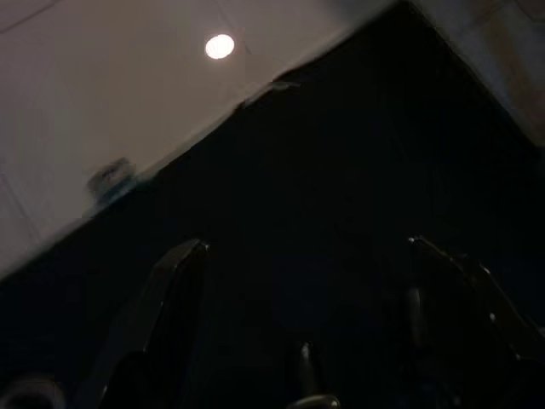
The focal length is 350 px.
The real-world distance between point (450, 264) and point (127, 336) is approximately 3 in.
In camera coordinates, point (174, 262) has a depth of 4 in.
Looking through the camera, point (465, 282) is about 3 in away.
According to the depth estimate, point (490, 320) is 3 in from the camera.
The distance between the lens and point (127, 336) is 3 in.
